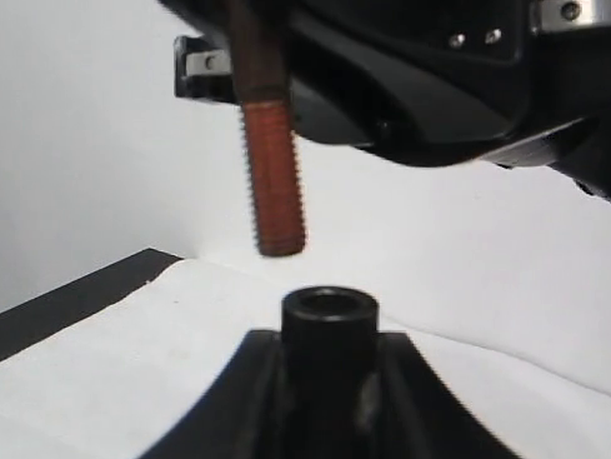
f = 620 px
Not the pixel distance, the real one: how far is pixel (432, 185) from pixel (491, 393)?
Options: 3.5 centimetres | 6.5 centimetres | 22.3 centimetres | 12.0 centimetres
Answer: 22.3 centimetres
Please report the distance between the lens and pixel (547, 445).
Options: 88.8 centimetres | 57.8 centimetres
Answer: 57.8 centimetres
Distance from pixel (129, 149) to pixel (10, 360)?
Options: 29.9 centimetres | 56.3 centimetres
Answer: 29.9 centimetres
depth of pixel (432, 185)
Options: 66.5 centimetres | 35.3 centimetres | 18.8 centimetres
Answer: 66.5 centimetres
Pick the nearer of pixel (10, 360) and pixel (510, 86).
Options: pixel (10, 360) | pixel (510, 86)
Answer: pixel (510, 86)
